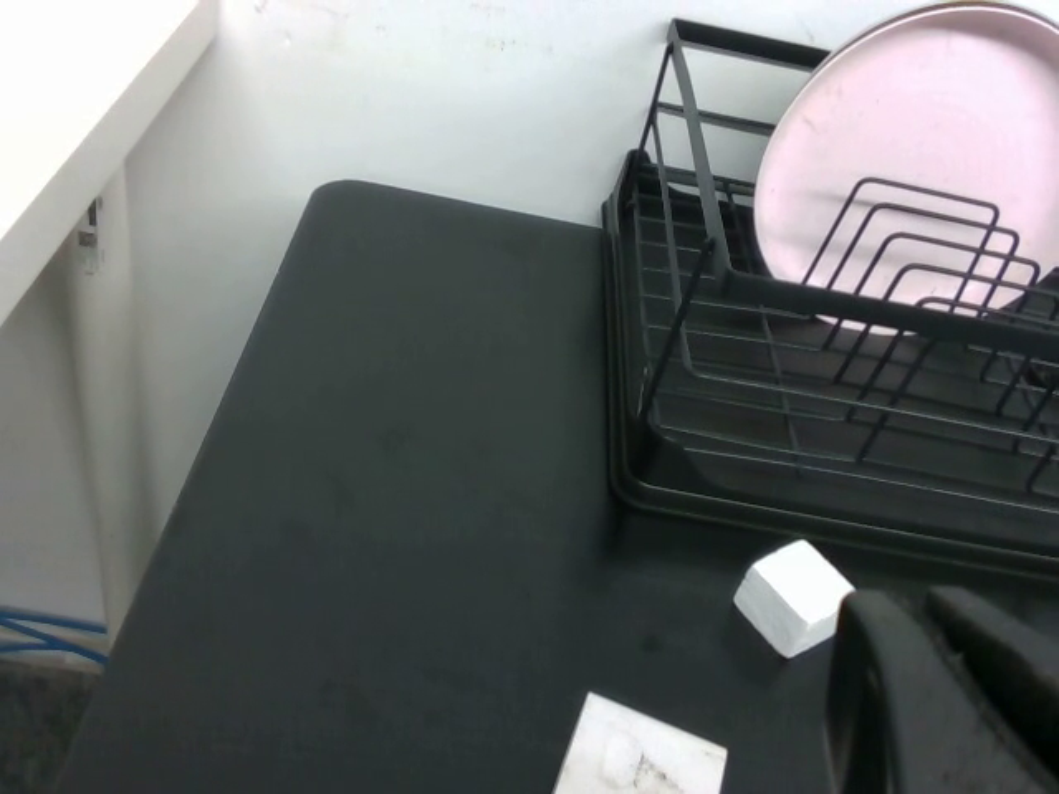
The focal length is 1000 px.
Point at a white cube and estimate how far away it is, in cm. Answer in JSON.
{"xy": [795, 596], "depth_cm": 42.1}
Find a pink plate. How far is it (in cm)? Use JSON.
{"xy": [902, 166], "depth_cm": 61.3}
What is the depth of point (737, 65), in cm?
68.2
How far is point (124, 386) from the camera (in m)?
0.772
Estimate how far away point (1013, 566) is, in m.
0.492
